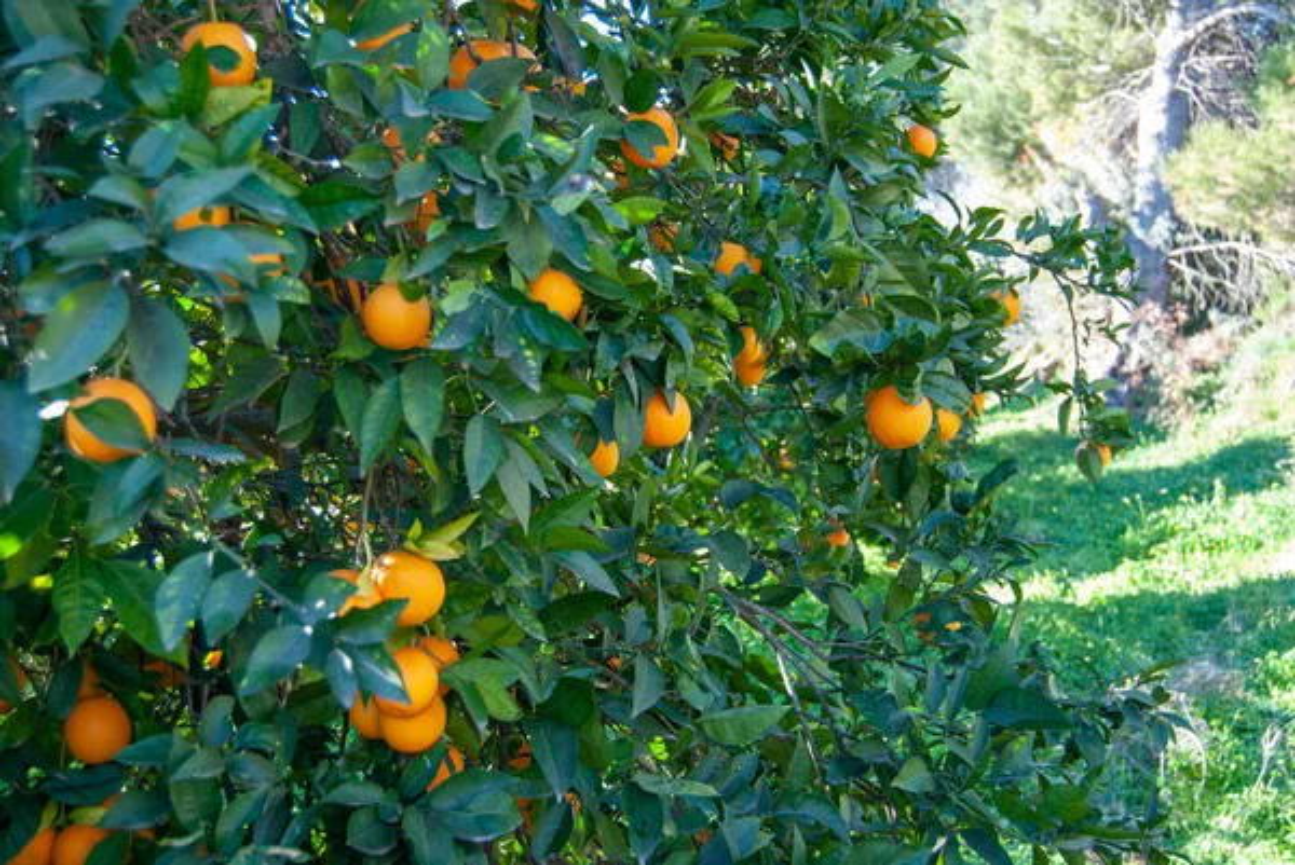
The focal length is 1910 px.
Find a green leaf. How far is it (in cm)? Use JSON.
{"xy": [158, 350], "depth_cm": 148.9}
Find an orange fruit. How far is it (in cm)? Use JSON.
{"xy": [96, 443], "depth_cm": 154.0}
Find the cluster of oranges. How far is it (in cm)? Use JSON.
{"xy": [411, 658], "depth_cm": 177.4}
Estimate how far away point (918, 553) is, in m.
2.45
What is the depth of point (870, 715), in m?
2.26
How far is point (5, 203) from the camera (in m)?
1.50
